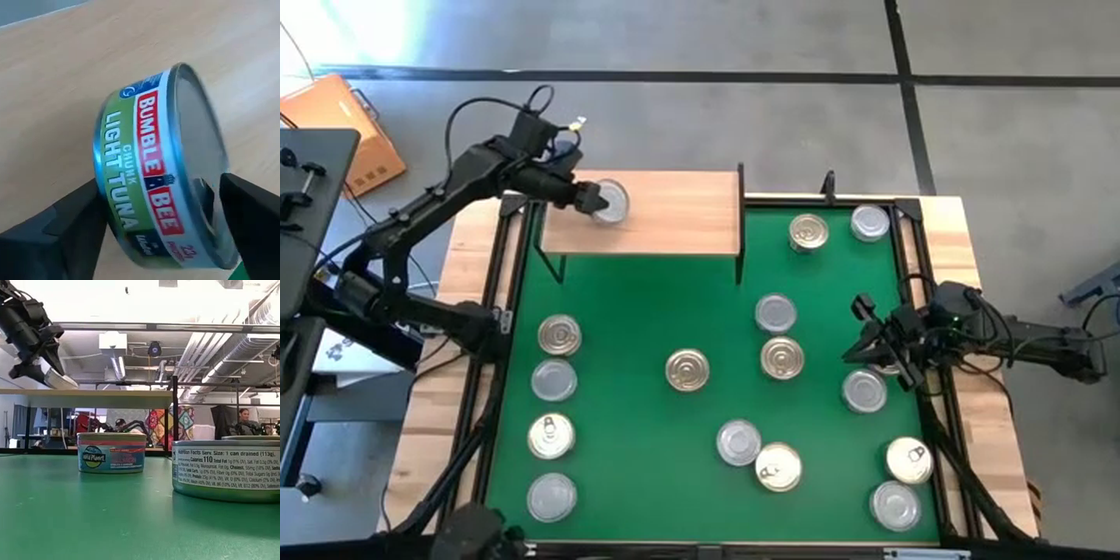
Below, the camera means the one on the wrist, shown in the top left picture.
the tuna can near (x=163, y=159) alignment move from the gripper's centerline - 0.4 cm left, then 2.3 cm up
